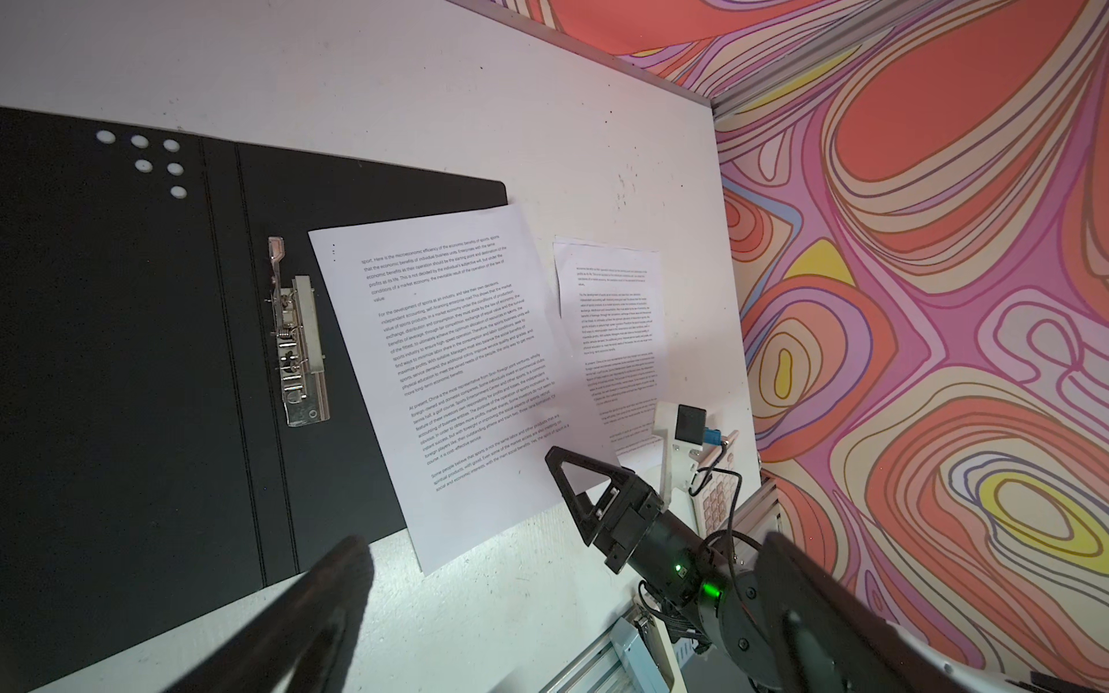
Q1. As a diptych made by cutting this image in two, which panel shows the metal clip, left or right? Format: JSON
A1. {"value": "left"}

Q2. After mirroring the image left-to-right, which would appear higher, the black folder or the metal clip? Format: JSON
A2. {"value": "the metal clip"}

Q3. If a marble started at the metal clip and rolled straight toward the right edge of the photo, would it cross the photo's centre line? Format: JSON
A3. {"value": "yes"}

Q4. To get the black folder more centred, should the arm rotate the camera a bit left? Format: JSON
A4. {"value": "yes"}

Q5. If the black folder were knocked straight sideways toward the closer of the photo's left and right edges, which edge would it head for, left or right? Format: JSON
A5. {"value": "left"}

